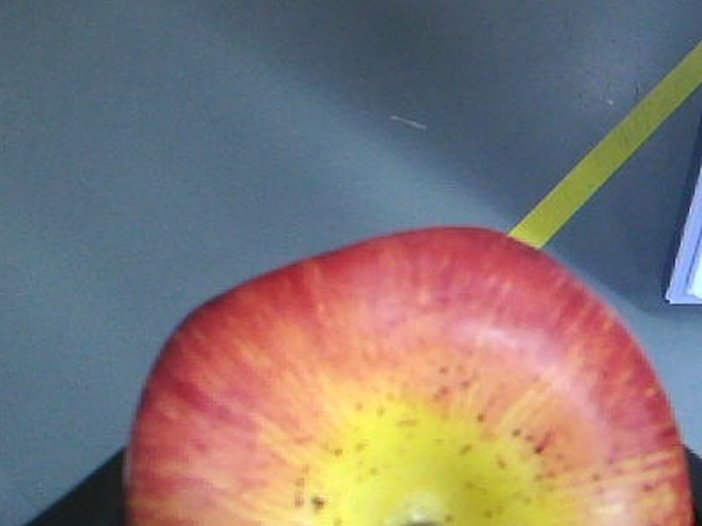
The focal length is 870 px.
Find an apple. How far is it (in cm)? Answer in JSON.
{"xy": [411, 486], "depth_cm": 9.7}
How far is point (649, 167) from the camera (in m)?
1.387
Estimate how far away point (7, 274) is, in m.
1.436
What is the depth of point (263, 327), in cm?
10.1
